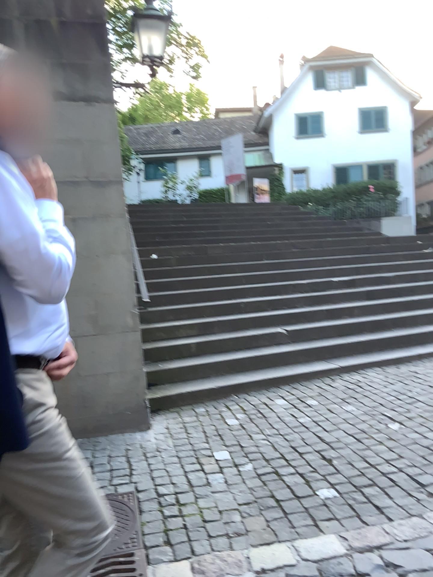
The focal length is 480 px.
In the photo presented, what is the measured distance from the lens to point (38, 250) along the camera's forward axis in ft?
3.44

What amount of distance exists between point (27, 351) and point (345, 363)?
4.09 meters

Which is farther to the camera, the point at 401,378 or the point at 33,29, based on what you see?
the point at 401,378

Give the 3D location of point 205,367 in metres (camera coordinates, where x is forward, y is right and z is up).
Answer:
(4.66, -0.10, -0.83)

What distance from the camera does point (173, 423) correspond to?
3.71 m

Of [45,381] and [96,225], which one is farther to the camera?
[96,225]

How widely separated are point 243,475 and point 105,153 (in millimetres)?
2441

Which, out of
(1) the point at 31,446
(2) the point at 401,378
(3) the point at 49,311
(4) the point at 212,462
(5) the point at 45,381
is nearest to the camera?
(1) the point at 31,446

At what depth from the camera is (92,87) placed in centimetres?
355

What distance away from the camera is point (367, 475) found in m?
2.75

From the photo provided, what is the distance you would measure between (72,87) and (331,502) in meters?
3.24

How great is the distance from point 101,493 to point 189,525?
0.59m

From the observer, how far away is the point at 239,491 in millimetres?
2664

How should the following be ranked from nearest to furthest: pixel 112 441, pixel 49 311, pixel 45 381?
pixel 49 311 → pixel 45 381 → pixel 112 441

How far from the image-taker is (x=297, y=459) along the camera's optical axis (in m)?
2.99

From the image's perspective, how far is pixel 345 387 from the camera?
4.27 metres

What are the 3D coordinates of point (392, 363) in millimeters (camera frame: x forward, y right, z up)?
(4805, 1774, -810)

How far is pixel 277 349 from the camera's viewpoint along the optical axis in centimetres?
500

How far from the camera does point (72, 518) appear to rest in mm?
1191

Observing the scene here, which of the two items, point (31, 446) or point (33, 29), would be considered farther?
point (33, 29)

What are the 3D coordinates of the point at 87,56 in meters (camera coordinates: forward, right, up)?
(3.52, -0.94, 1.66)

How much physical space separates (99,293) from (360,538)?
91.9 inches

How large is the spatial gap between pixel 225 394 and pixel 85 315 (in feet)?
4.92
